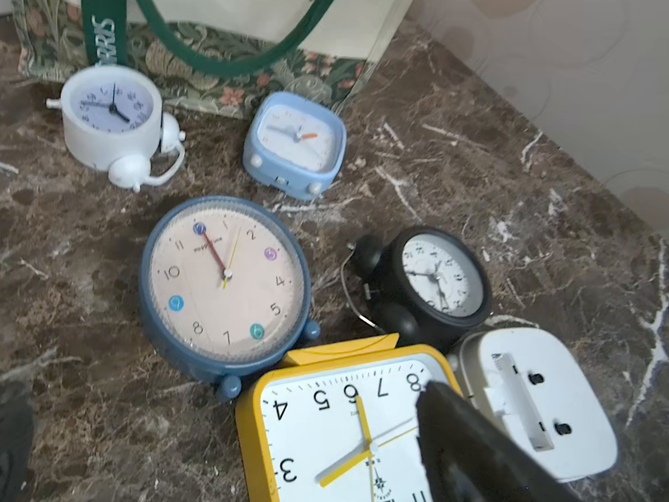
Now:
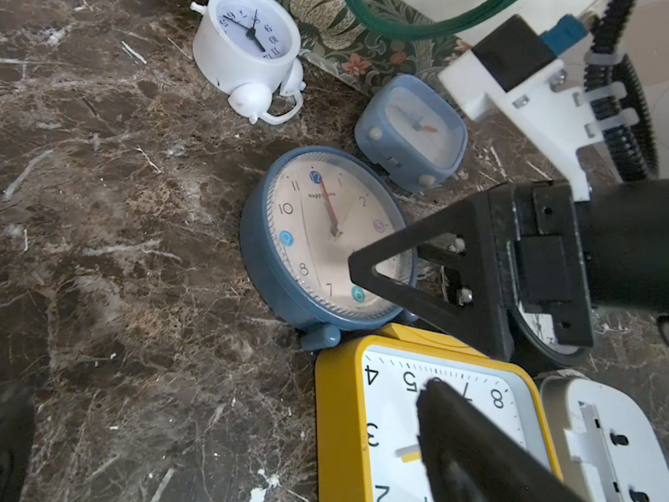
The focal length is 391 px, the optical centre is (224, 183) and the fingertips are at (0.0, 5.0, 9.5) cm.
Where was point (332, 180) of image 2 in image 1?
[217, 224]
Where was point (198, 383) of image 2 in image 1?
[117, 478]
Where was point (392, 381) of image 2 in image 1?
[303, 406]
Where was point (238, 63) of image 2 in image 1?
[103, 143]
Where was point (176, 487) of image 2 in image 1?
out of view
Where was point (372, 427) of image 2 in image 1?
[288, 462]
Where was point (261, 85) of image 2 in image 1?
[134, 154]
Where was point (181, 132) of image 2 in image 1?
[64, 229]
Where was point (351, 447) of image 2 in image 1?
[265, 493]
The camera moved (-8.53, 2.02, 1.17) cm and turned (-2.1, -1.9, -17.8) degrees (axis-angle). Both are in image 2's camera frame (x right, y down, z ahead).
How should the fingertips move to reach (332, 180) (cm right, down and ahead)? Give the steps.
Same point in image 1: (217, 224)
Lens distortion: small
With the camera's turn undone = (217, 224) rotated by (2.1, 1.9, 17.8) degrees = (220, 208)
Parallax in x = 220 - 332 = -112 px
Pixels from centre = 220 - 224 = -4 px
Depth = (focal length * move right - pixels from centre * move ahead) / parallax = (391 * (-8.53) - (-4) * 1.17) / (-112) = (-3335.23 - (-4.68)) / (-112) = -3330.55 / (-112) = 29.7 cm
Right of the camera = (x - centre x) * depth / focal length = (332 - 224) * 29.7 / 391 = 8.2 cm
Down from the camera = (y - centre y) * depth / focal length = (180 - 183) * 29.7 / 391 = -0.2 cm
From the fingertips = (right, down, depth) - fingertips = (8.2, -0.2, 29.7) - (0.0, 5.0, 9.5) = (8.2, -5.2, 20.2) cm
Would the fingertips close on that exact spot? no
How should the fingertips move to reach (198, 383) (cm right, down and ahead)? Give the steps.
Same point in image 1: (117, 478)
Lens distortion: small
With the camera's turn undone = (117, 478) rotated by (2.1, 1.9, 17.8) degrees = (54, 410)
Parallax in x = 54 - 198 = -144 px
Pixels from centre = 54 - 224 = -170 px
Depth = (focal length * move right - pixels from centre * move ahead) / parallax = (391 * (-8.53) - (-170) * 1.17) / (-144) = (-3335.23 - (-198.9)) / (-144) = -3136.33 / (-144) = 21.8 cm
Right of the camera: about -1.4 cm
Down from the camera: about 10.5 cm
From the fingertips = (right, down, depth) - fingertips = (-1.4, 10.5, 21.8) - (0.0, 5.0, 9.5) = (-1.4, 5.5, 12.3) cm
Would the fingertips close on that exact spot? no
